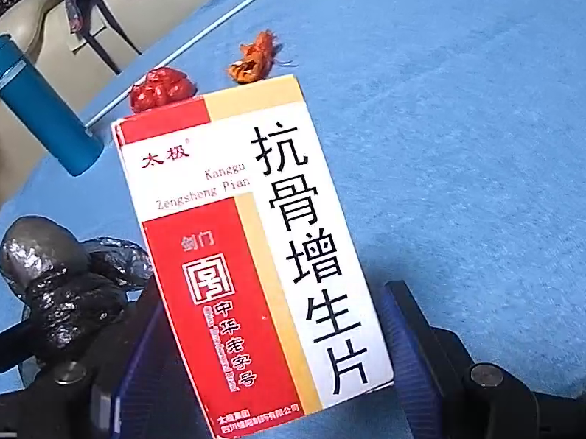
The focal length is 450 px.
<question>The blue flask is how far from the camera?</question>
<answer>48.2 centimetres</answer>
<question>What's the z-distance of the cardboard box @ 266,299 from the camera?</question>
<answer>9.5 centimetres</answer>
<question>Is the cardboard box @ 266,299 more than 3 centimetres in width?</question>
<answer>Yep</answer>
